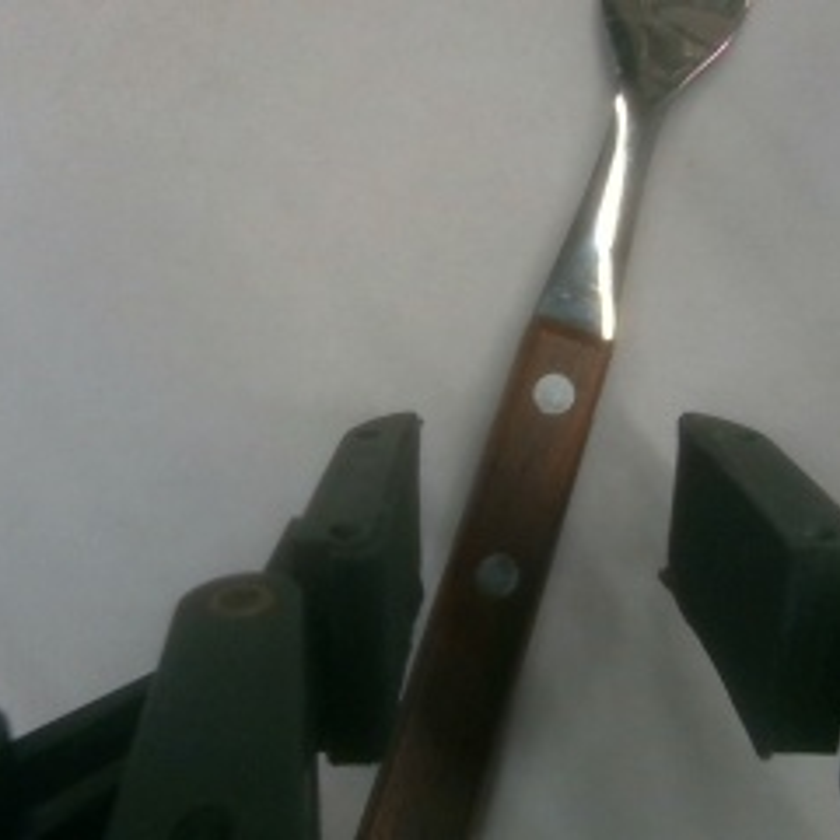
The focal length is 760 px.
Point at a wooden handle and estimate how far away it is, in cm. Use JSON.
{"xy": [432, 782], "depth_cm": 10.1}
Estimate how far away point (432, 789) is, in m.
0.101
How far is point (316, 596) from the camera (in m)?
0.071
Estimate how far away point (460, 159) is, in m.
0.120
